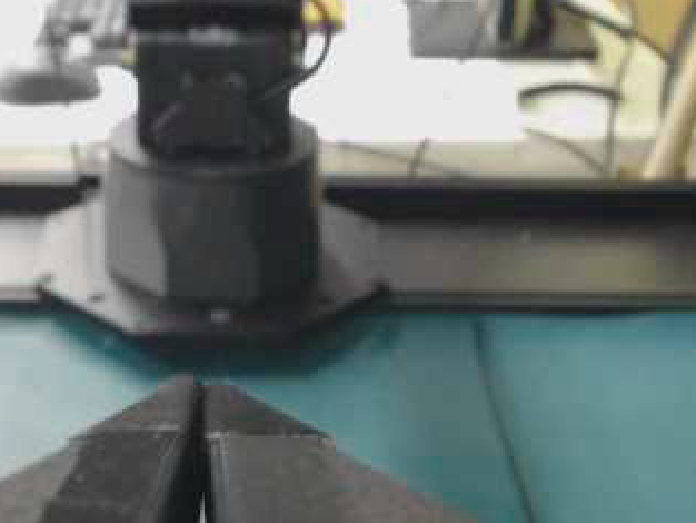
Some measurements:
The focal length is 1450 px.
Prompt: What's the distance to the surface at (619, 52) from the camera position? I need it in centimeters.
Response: 158.2 centimetres.

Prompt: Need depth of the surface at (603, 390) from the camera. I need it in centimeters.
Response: 77.4 centimetres.

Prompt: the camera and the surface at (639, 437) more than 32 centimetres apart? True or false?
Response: True.

